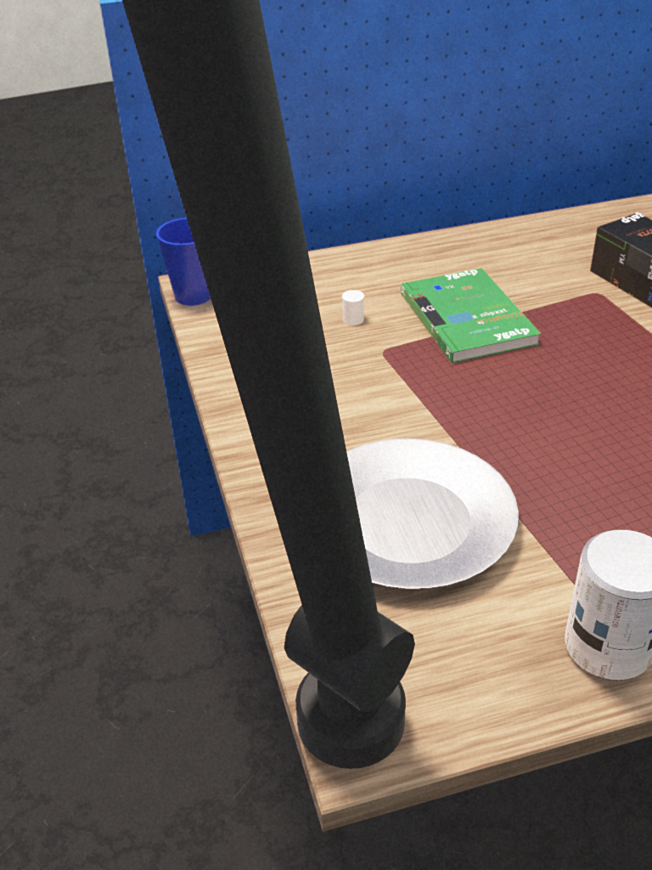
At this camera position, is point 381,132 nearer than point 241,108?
No

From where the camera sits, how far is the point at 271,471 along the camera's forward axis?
20.99 inches

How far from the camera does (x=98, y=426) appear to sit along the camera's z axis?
2.07 meters

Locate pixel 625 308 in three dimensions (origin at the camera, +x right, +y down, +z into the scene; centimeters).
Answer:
(38.8, -16.3, 123.5)

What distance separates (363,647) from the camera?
67.1 cm

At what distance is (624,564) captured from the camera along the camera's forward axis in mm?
749

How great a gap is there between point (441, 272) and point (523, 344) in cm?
20.6

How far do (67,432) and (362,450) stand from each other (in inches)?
47.64

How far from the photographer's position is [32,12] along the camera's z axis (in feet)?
11.47

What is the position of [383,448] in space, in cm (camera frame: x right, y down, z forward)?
(6.1, 1.4, 100.7)

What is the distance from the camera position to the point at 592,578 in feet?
2.44

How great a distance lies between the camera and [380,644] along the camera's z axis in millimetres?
670

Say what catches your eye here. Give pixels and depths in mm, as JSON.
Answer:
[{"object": "plate", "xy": [429, 511], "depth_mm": 950}, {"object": "book", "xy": [469, 315], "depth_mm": 1202}]

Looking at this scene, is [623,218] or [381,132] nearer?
[623,218]

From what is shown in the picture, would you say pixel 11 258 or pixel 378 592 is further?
pixel 11 258

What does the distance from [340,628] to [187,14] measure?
0.42 meters

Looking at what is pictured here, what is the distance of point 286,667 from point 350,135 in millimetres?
868

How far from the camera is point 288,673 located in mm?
811
